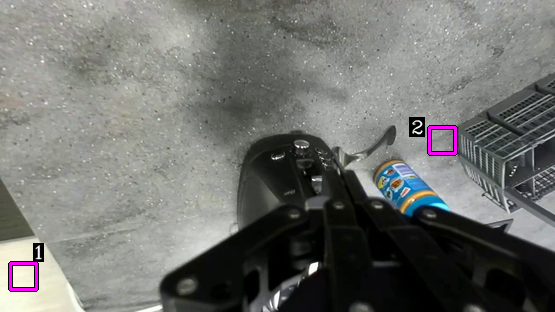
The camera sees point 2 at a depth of sixty-two centimetres.
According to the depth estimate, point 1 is sixty-two centimetres from the camera.
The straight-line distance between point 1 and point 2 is eighty-six centimetres.
